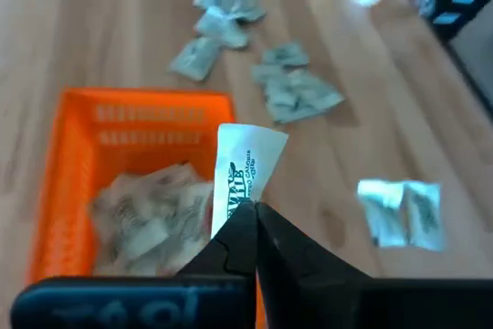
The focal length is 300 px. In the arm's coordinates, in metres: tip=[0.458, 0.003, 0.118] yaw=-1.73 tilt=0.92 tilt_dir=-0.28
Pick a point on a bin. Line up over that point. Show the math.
Bin: at (82, 137)
Going straight down, the gripper lands at: (218, 283)
Gap right in the picture ≈ -0.104 m
Gap up in the picture ≈ 0.087 m
Picture right, in the arm's axes = (cos(yaw), sin(yaw)) = (cos(-1.73), sin(-1.73)) = (-0.159, -0.987)
Picture up, in the arm's axes = (-sin(yaw), cos(yaw)) = (0.987, -0.159)
Move = gap right · picture right + gap up · picture up = -0.104 · (-0.159, -0.987) + 0.087 · (0.987, -0.159) = (0.102, 0.089) m
Goal = tip + move = (0.458, 0.003) + (0.102, 0.089) = (0.560, 0.092) m
Length of the move = √(0.102² + 0.089²) = 0.135 m
Lined up before the move (within 0.02 m)? 0.135 ≥ 0.02, so no
